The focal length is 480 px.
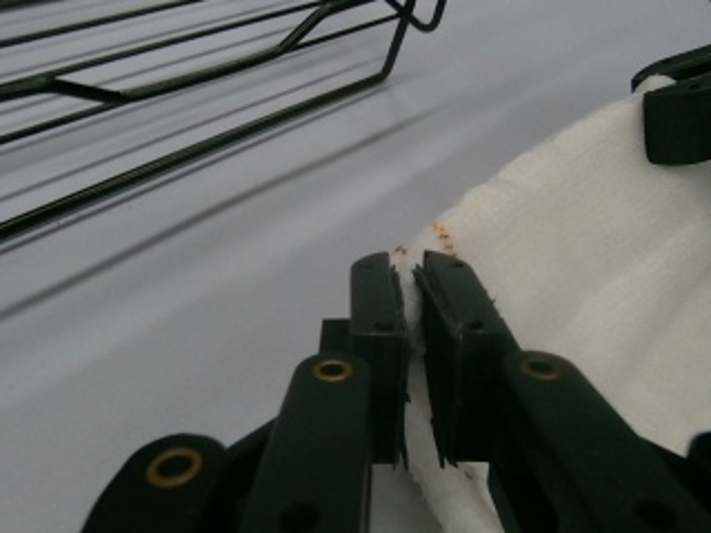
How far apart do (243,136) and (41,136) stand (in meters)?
0.07

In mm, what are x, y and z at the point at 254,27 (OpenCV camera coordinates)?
(-46, -110, 220)

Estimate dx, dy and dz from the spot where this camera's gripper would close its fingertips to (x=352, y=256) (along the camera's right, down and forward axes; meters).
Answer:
(-0.011, -0.011, 0.048)

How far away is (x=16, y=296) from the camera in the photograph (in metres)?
0.13

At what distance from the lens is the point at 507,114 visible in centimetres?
22.2

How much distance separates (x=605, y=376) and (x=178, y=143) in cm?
16.0

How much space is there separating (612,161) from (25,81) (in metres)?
0.20

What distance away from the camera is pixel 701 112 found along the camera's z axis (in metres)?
0.13

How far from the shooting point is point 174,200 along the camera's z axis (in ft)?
0.53

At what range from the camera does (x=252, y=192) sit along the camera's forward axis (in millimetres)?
168

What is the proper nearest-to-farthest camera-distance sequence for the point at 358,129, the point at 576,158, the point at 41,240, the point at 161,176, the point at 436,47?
the point at 576,158
the point at 41,240
the point at 161,176
the point at 358,129
the point at 436,47

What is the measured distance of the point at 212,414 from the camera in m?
0.13

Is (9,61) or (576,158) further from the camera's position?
(9,61)

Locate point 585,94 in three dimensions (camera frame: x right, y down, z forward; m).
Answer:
(0.117, -0.088, 0.244)

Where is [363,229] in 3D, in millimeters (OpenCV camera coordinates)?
(3, -13, 169)

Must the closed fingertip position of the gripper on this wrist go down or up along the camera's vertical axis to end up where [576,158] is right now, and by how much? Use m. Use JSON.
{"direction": "up", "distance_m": 0.034}

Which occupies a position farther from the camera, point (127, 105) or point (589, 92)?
point (589, 92)

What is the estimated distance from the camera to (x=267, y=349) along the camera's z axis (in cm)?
13.8

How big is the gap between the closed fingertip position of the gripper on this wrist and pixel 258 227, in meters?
0.07

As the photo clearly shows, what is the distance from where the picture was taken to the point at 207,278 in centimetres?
14.7

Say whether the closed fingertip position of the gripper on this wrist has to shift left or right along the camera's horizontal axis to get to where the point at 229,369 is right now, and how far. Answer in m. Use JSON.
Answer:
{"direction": "left", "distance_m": 0.044}

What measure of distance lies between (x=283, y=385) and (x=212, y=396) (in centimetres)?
1.9

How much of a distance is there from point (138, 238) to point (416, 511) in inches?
4.42

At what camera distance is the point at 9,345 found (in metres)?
0.12

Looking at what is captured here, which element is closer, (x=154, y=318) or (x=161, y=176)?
(x=154, y=318)

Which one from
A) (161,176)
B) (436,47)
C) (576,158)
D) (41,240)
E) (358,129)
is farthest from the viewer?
(436,47)
